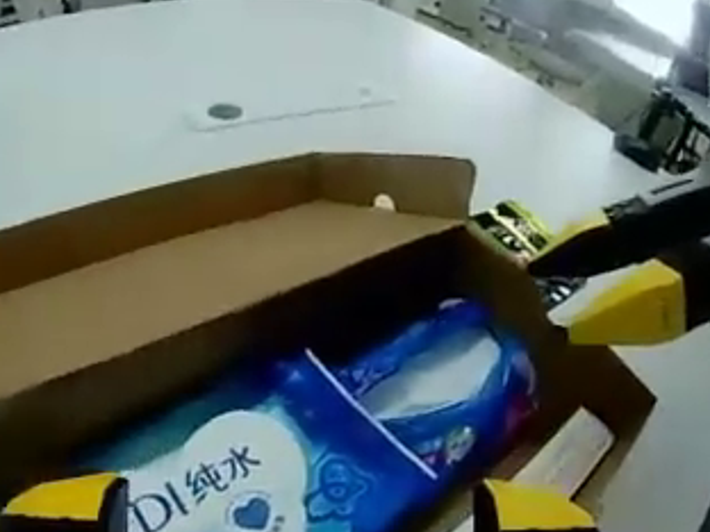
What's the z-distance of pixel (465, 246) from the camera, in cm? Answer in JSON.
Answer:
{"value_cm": 28.0}
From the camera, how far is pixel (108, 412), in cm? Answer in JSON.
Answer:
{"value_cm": 17.5}
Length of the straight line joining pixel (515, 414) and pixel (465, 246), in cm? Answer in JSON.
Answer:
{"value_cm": 10.2}
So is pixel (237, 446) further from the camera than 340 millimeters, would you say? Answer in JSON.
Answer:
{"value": false}
